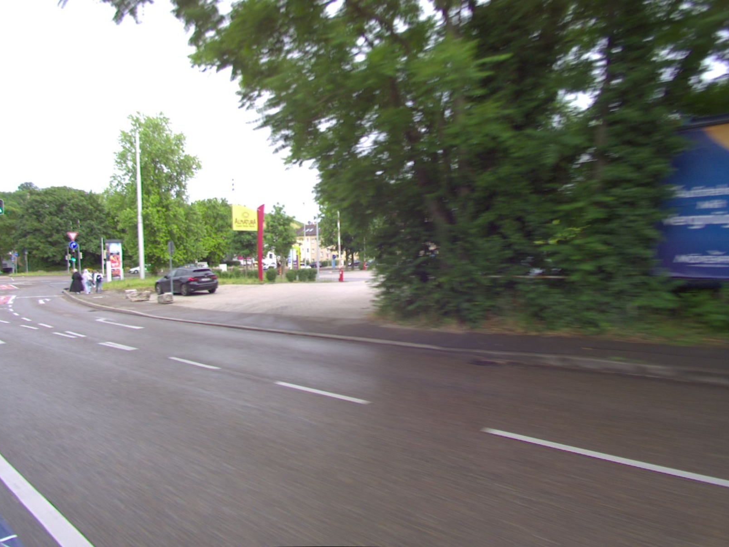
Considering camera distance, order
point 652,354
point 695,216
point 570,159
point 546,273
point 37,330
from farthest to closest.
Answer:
point 37,330 → point 546,273 → point 570,159 → point 695,216 → point 652,354

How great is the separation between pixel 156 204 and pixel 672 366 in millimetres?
46331

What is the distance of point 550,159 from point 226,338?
7655mm

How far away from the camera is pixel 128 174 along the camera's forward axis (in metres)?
45.8

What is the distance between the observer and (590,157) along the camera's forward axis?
30.7ft

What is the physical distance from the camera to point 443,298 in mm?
10309

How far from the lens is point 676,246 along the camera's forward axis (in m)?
8.49

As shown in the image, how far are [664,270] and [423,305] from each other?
4.46 meters

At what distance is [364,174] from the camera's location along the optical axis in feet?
29.7

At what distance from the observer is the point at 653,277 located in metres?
8.68

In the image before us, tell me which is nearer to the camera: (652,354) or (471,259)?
(652,354)

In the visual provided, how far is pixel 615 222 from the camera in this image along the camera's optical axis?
831 centimetres

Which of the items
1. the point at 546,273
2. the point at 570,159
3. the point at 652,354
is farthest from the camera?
the point at 546,273

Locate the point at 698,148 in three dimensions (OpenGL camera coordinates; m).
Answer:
(5.68, 2.07, -8.19)

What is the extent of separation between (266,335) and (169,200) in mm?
39374

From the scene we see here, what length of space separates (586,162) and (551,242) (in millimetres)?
1879

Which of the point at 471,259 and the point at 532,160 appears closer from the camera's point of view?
the point at 532,160

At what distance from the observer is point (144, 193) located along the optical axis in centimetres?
4277

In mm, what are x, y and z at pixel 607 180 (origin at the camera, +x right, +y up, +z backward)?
(4247, 1581, -8320)

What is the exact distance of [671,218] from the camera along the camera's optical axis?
851cm

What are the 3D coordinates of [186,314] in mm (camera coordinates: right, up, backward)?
(-5976, -1333, -14817)

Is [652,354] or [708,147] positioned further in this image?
[708,147]

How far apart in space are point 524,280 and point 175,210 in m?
42.9
